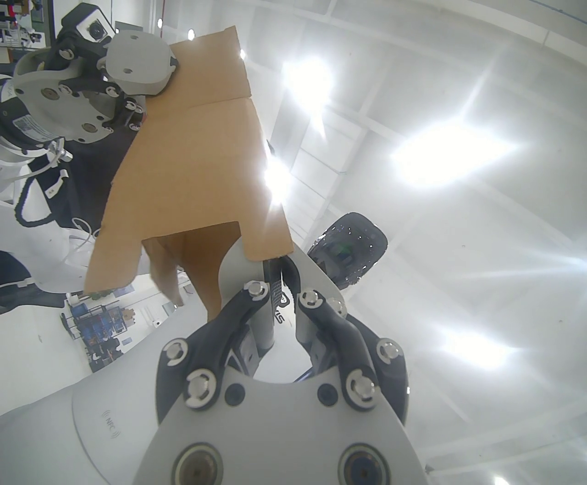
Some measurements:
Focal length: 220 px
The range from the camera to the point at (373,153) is 3.9 m.
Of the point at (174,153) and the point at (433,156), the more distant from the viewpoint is the point at (433,156).
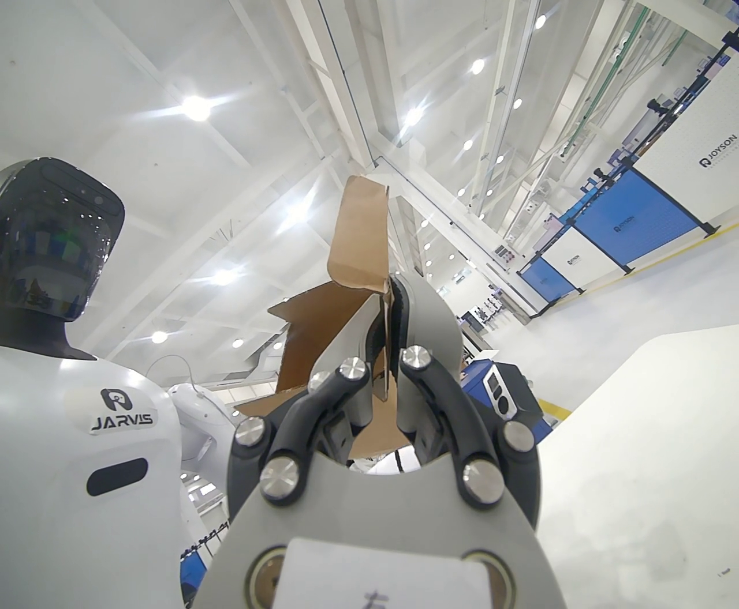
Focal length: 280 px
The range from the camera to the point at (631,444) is 0.4 m.
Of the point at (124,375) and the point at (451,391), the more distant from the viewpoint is the point at (124,375).
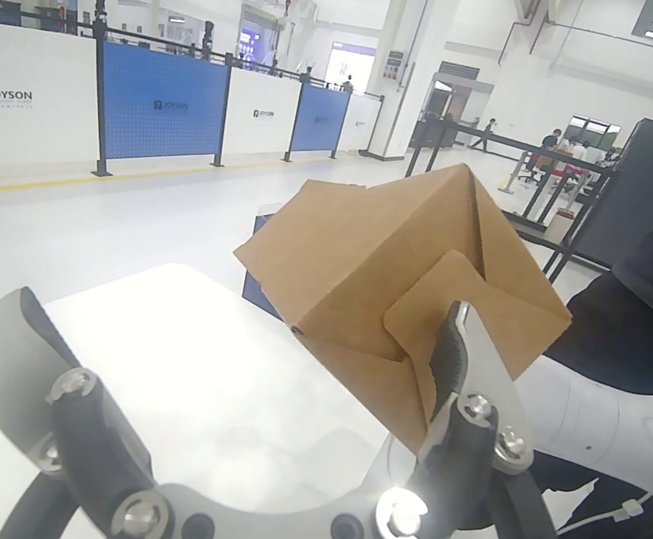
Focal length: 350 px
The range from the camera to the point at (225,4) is 5.5 m.
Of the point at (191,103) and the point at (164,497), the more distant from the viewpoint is the point at (191,103).
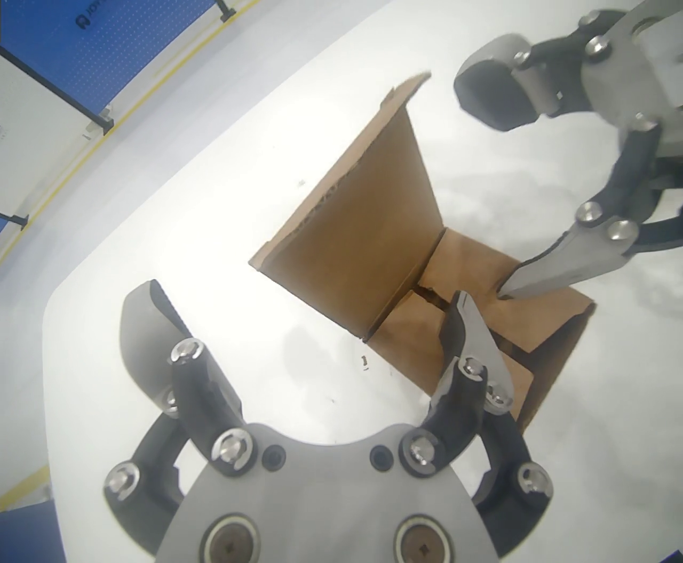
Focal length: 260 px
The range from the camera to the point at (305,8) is 1.6 m.
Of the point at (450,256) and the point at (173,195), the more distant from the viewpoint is the point at (173,195).
